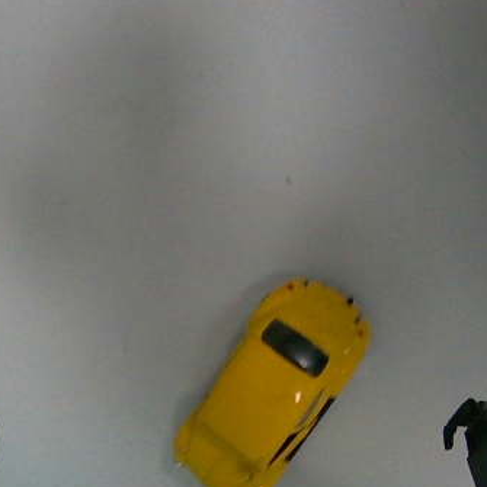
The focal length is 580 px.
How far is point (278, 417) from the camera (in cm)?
21.6
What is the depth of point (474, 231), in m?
0.214
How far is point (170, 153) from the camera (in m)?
0.267
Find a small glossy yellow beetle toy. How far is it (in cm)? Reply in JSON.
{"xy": [272, 394], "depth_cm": 21.6}
